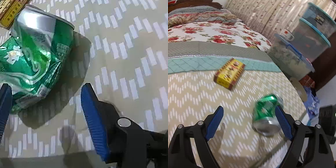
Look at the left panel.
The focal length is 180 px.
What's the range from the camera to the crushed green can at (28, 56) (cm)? About 16.2 cm from the camera.
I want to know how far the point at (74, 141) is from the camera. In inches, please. It's roughly 5.7 in from the lens.
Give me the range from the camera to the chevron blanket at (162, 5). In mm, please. 144 mm, roughly.
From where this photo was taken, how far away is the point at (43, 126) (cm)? It's roughly 16.4 cm from the lens.
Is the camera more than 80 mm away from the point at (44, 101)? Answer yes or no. Yes
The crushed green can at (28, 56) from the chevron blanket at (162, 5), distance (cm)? Roughly 13.7 cm.
